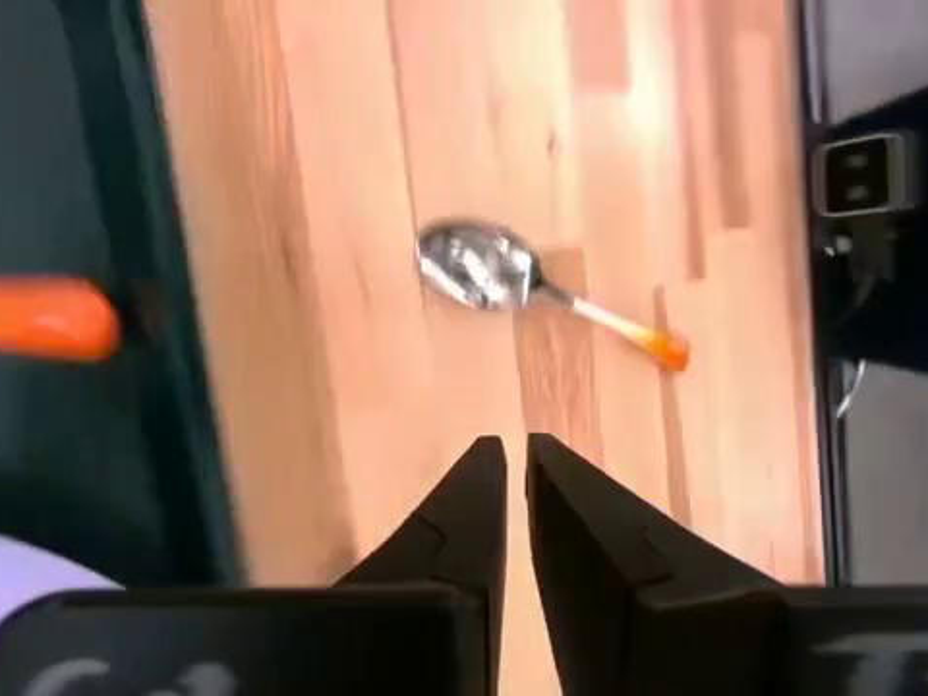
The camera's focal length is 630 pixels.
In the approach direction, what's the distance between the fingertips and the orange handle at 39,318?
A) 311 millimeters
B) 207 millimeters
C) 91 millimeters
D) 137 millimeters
C
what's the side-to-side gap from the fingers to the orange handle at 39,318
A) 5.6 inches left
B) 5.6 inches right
A
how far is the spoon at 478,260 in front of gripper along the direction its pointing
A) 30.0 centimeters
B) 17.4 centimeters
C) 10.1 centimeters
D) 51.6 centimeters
B
